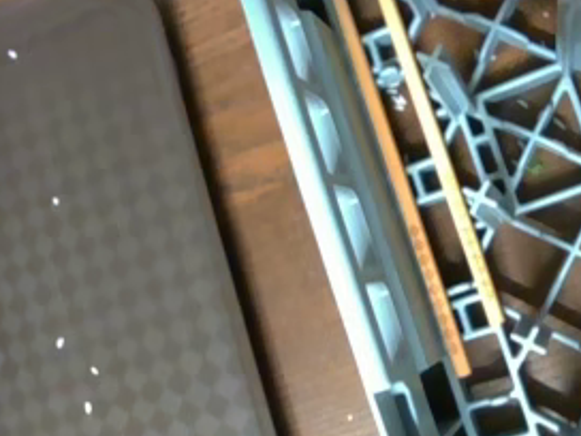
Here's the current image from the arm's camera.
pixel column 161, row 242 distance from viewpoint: 389 mm
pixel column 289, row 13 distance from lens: 289 mm
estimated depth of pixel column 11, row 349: 422 mm
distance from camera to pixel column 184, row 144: 386 mm
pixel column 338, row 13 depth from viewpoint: 337 mm
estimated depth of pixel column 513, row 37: 305 mm
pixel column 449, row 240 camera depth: 320 mm
